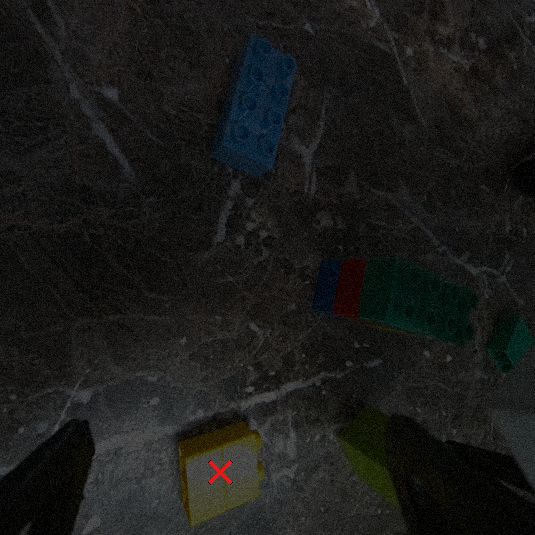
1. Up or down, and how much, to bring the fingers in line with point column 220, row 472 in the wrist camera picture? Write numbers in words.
Seven centimetres down.
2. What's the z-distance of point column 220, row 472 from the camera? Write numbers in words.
Fifteen centimetres.
